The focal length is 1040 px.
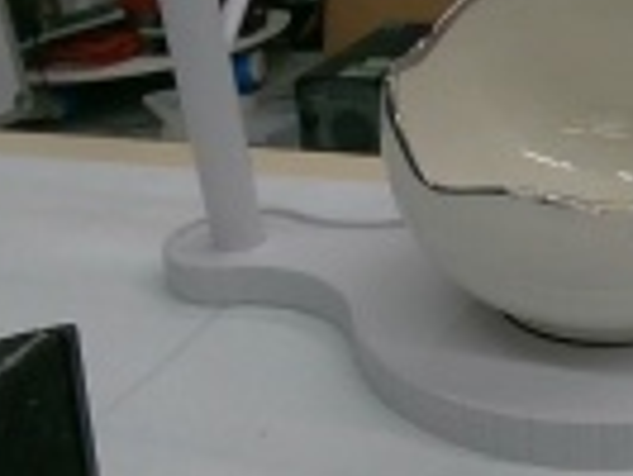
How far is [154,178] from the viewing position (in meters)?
0.528

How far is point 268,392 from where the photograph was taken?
12.91 inches

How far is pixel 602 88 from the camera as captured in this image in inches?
13.63

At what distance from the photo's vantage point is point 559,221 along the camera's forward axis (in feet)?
0.849

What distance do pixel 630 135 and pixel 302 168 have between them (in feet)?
0.792

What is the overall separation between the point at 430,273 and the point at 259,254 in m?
0.069

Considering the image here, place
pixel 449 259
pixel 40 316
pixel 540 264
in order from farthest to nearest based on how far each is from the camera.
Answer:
pixel 40 316 > pixel 449 259 > pixel 540 264

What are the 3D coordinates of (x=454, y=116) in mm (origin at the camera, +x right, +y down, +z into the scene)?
(46, -39, 339)

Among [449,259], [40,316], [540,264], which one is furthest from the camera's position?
[40,316]

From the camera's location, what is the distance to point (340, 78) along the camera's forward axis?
5.674ft

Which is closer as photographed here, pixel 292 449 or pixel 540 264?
pixel 540 264

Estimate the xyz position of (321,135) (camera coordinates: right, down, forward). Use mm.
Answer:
(15, -170, 1786)

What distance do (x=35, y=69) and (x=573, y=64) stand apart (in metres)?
2.632

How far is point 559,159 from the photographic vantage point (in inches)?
13.83

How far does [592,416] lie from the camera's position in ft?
0.879

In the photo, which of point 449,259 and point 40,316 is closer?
point 449,259

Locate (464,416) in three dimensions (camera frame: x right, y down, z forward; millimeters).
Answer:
(42, 50, 283)

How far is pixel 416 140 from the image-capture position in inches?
12.51

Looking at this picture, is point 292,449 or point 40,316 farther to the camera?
point 40,316

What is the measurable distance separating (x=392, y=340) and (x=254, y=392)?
0.154 feet

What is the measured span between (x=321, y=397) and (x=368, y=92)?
4.628 feet

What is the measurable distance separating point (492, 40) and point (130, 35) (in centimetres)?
261.2

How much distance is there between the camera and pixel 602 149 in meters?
0.350
